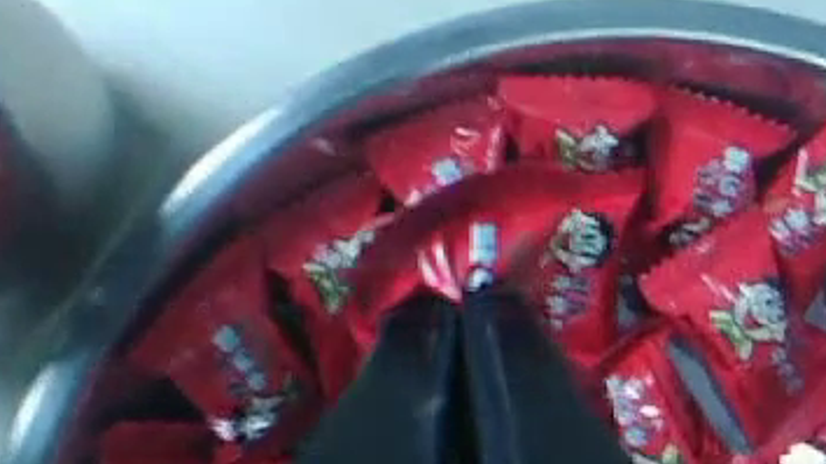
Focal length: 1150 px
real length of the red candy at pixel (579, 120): 2.4 cm
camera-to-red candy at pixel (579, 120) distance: 21.4 cm
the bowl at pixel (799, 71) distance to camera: 21.1 cm
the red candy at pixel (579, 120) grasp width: 1.7 cm
